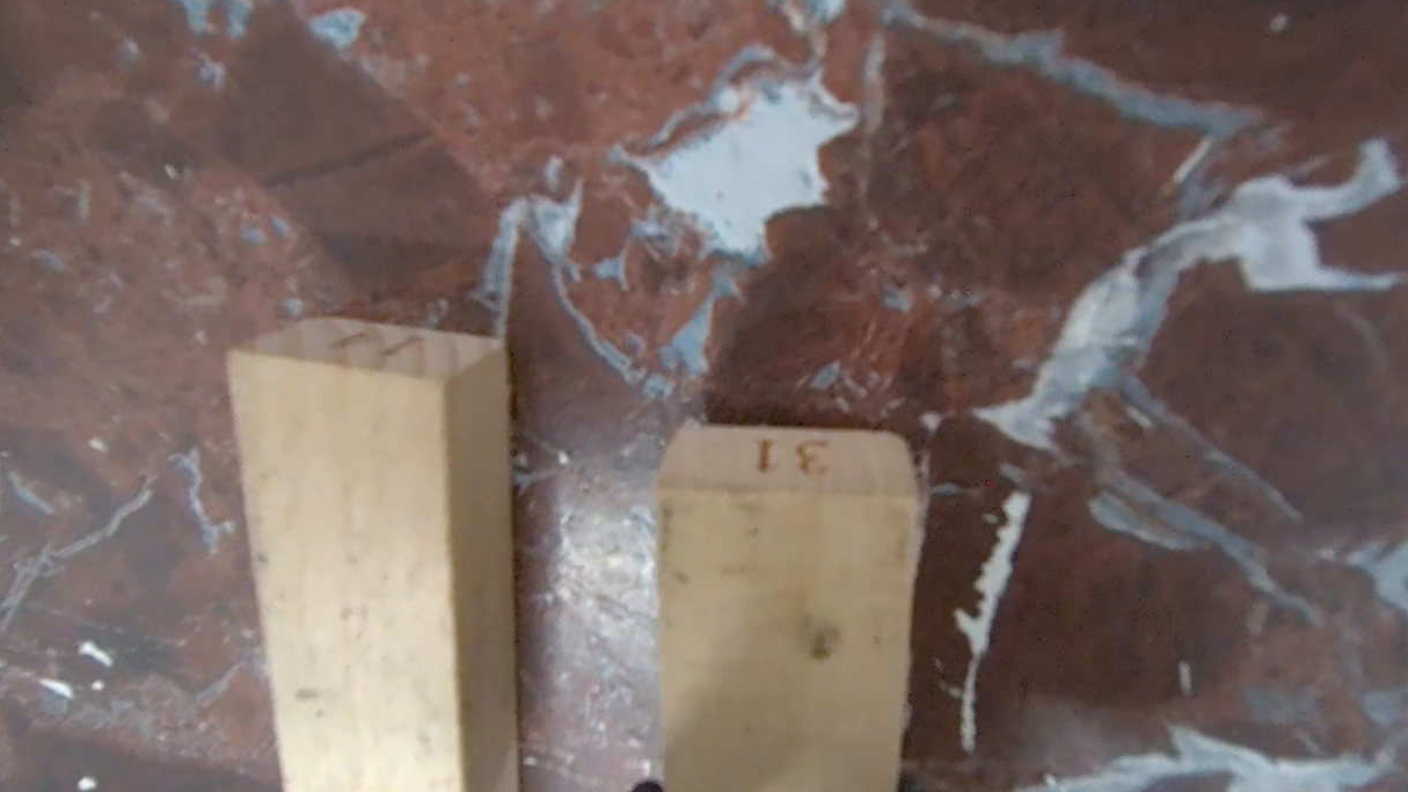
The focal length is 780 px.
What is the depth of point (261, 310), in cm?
9.6
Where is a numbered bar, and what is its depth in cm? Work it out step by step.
Pixel: (787, 622)
Edges: (664, 743), (902, 743)
Size in pixels = 902 − 664 = 238 px
Actual size ≈ 2.4 cm
Depth = focal length × actual size ÷ size in pixels = 780 × 2.4 ÷ 238 = 7.9 cm
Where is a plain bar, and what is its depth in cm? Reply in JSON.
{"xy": [379, 644], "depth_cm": 8.9}
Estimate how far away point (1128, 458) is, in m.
0.084
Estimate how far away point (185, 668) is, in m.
0.115
